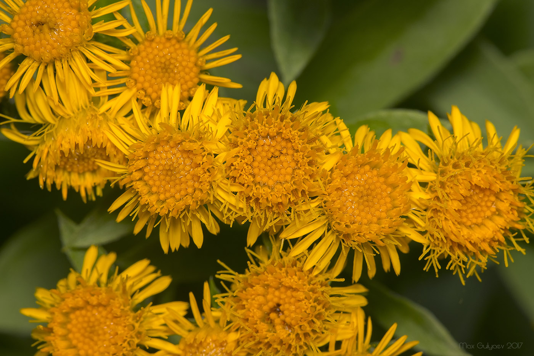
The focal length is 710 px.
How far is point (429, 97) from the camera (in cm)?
17.1
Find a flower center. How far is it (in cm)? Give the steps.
Location: (273, 159)
Endpoints: (260, 111), (286, 208)
Size in pixels = sqrt((286 - 260)^2 + (208 - 111)^2) = 100 px
True size: about 1.8 cm
Depth = focal length * true size / size in pixels = 710 * 1.8 / 100 = 12.8 cm
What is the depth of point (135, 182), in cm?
12.5
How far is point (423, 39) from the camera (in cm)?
15.9
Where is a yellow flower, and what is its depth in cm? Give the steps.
Location: (275, 157)
Endpoints: (248, 242), (296, 84)
Size in pixels = sqrt((296 - 248)^2 + (242 - 84)^2) = 165 px
True size: about 2.9 cm
Depth = focal length * true size / size in pixels = 710 * 2.9 / 165 = 12.5 cm
